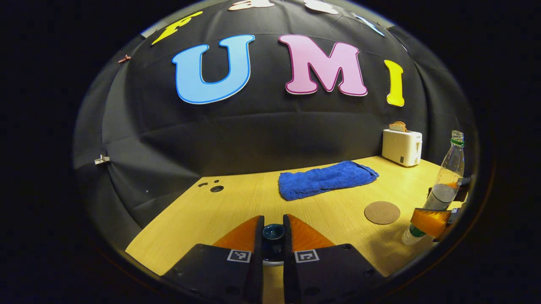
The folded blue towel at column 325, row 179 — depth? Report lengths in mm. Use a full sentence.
In this image, the depth of the folded blue towel at column 325, row 179 is roughly 398 mm.

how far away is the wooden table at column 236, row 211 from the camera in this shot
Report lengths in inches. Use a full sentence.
Along the camera's viewing axis, the wooden table at column 236, row 211 is 13.2 in out.

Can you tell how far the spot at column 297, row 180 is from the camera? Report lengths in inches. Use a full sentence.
The distance between the lens and the spot at column 297, row 180 is 16.3 in.

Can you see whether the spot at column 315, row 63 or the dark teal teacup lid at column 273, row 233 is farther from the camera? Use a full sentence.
Of the spot at column 315, row 63 and the dark teal teacup lid at column 273, row 233, the one with the larger depth is the spot at column 315, row 63.

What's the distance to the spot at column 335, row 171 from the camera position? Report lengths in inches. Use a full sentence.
The distance between the lens and the spot at column 335, row 171 is 16.9 in.

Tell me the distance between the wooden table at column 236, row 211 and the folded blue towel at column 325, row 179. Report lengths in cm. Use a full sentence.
The distance of the wooden table at column 236, row 211 from the folded blue towel at column 325, row 179 is about 28.8 cm.

